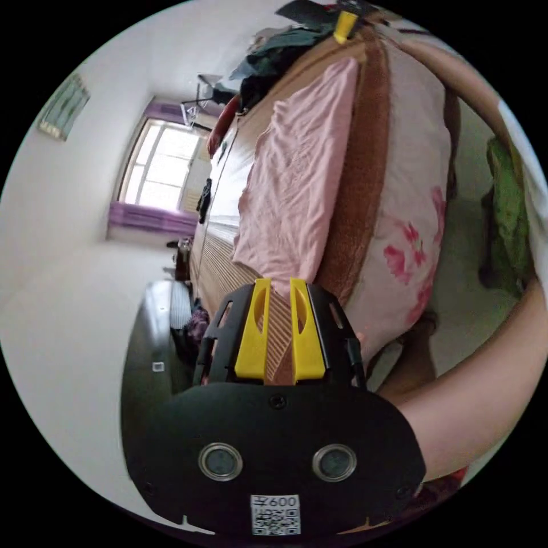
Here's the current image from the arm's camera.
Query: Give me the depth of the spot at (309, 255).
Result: Estimated at 39.6 cm.
